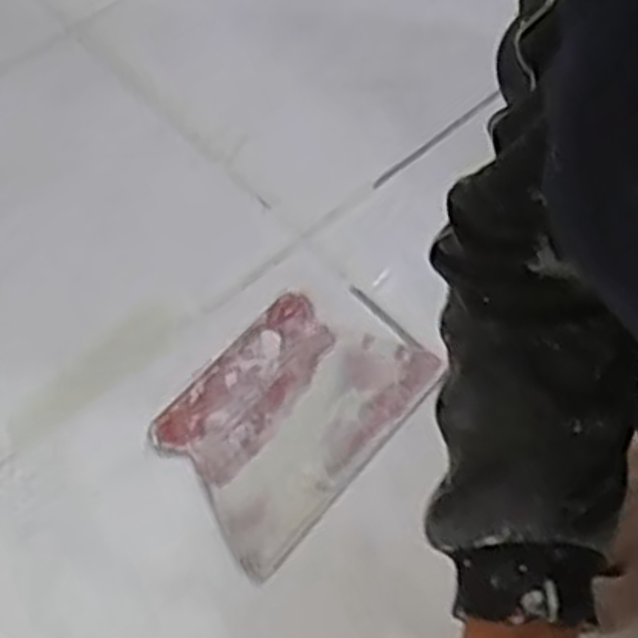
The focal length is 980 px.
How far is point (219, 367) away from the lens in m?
0.65

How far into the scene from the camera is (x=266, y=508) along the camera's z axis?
1.944 feet

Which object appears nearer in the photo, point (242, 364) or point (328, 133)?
point (242, 364)

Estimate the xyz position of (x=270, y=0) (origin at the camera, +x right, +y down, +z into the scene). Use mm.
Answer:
(-42, -271, 828)

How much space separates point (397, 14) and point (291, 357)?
326 mm

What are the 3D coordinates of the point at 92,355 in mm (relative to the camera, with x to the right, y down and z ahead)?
(-151, 24, 672)

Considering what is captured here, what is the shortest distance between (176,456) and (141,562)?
68mm

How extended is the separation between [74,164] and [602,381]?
0.49m

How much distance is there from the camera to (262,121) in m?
0.74

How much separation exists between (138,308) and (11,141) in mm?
198

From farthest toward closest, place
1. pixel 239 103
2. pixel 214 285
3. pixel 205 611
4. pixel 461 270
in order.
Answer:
1. pixel 239 103
2. pixel 214 285
3. pixel 205 611
4. pixel 461 270

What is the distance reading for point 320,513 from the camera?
58.8cm

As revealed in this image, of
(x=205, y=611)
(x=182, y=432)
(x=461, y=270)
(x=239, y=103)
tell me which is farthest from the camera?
(x=239, y=103)

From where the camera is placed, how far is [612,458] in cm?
41.4

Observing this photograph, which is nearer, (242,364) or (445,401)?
(445,401)

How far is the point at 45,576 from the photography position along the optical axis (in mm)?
583

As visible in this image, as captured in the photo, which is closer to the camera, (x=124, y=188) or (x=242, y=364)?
(x=242, y=364)

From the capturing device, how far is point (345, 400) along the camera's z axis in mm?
624

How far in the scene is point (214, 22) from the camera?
2.690 ft

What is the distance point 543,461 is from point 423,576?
0.20m

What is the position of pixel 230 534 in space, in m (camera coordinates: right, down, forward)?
(-0.051, 0.125, 0.585)

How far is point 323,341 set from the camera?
0.65m

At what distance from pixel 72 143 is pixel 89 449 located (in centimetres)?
26.5
